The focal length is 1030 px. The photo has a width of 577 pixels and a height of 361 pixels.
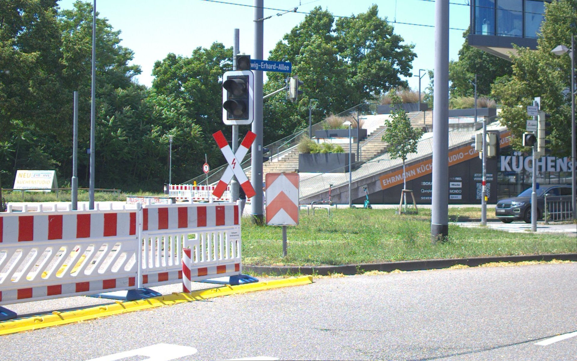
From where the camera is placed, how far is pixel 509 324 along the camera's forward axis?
10.9m

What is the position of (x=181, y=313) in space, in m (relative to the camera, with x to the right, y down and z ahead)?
(-1.12, 1.44, 10.98)

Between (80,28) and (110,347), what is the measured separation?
123 ft

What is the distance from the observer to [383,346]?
360 inches

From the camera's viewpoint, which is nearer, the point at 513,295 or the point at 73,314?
the point at 73,314

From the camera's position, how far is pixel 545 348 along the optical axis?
31.2ft

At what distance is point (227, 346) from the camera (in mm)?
8911

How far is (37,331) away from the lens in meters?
9.27

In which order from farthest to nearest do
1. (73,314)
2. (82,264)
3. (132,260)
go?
(132,260)
(82,264)
(73,314)

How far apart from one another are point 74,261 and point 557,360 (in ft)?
30.5

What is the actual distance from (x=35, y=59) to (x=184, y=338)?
3533 centimetres

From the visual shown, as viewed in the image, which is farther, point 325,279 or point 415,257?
point 415,257

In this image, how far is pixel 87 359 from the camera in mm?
8066

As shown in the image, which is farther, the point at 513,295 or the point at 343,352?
the point at 513,295

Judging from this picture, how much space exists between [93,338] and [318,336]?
82.3 inches

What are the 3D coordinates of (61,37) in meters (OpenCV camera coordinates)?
(-9.69, -5.94, 44.29)

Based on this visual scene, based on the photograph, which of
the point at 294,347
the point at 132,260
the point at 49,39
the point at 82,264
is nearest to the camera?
the point at 294,347

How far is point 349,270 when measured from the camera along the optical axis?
14843mm

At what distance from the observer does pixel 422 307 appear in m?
11.8

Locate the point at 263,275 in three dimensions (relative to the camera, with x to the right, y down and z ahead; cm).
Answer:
(-30, 130, 1365)

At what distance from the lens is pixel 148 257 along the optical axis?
1755 centimetres

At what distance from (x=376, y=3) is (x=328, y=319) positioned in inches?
577

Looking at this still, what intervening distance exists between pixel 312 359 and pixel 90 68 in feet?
134
